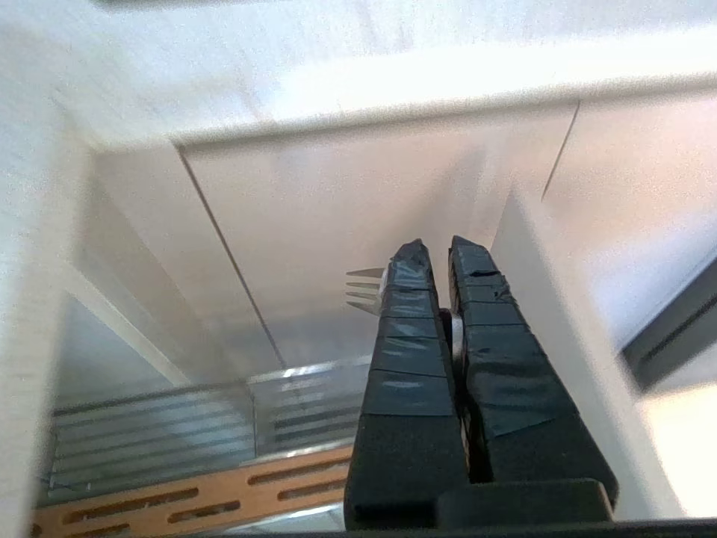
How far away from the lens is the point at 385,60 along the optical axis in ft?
1.003

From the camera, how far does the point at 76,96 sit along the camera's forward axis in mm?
289

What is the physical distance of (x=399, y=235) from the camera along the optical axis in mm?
502

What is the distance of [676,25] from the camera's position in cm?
32.2

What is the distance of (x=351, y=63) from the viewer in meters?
0.304

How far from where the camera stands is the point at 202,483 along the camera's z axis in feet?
1.472

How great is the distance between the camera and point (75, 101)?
291 mm

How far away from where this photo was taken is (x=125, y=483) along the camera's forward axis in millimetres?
465
